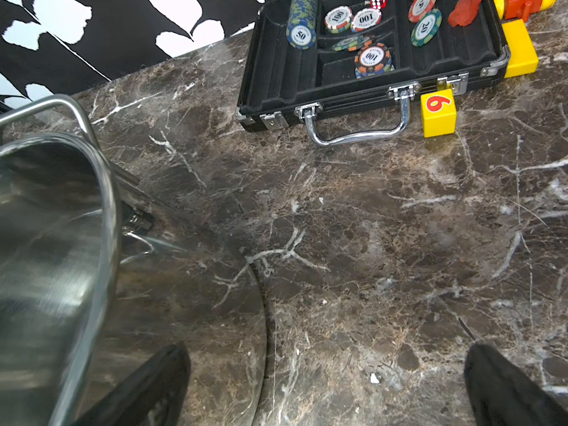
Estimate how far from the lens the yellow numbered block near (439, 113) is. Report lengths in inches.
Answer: Looks like 10.0 inches.
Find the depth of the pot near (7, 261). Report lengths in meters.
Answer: That's 0.241 meters.
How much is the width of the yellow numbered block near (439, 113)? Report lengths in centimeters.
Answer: Looks like 2.9 centimeters.
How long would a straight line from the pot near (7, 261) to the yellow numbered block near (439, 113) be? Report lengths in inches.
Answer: Around 15.4 inches.
